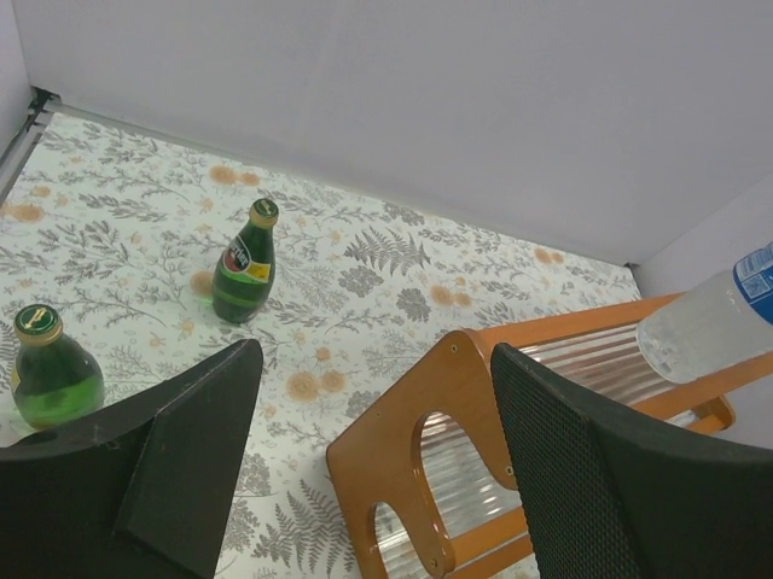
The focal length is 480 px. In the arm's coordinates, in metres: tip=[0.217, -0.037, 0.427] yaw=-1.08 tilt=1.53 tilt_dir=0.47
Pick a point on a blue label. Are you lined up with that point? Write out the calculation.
Blue label: pixel (753, 272)
Where the gripper would land if lowered vertically: (200, 547)
Error right in the image ~ 0.300 m
Error up in the image ~ 0.142 m
Image right, in the arm's axes = (cos(yaw), sin(yaw)) = (cos(-1.08), sin(-1.08)) = (0.471, -0.882)
Image up, in the arm's axes = (-sin(yaw), cos(yaw)) = (0.882, 0.471)
Move = error right * image right + error up * image up = 0.300 * (0.471, -0.882) + 0.142 * (0.882, 0.471) = (0.267, -0.198) m
Goal = tip + move = (0.217, -0.037) + (0.267, -0.198) = (0.484, -0.235) m
Distance to move = sqrt(0.267**2 + (-0.198)**2) = 0.332 m
Lined up (within 0.02 m)? 0.332 >= 0.02, so no
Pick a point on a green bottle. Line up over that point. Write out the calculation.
Green bottle: pixel (245, 270)
Where the gripper would land if lowered vertically: (200, 547)
Error right in the image ~ -0.023 m (measured parallel to the ground, though from here the point appears right of the landing spot)
Error up in the image ~ 0.249 m
Image right, in the arm's axes = (cos(yaw), sin(yaw)) = (cos(-1.08), sin(-1.08)) = (0.471, -0.882)
Image up, in the arm's axes = (-sin(yaw), cos(yaw)) = (0.882, 0.471)
Move = error right * image right + error up * image up = -0.023 * (0.471, -0.882) + 0.249 * (0.882, 0.471) = (0.209, 0.138) m
Goal = tip + move = (0.217, -0.037) + (0.209, 0.138) = (0.426, 0.101) m
Distance to move = sqrt(0.209**2 + 0.138**2) = 0.250 m
Lined up before moving (within 0.02 m)? 0.250 >= 0.02, so no
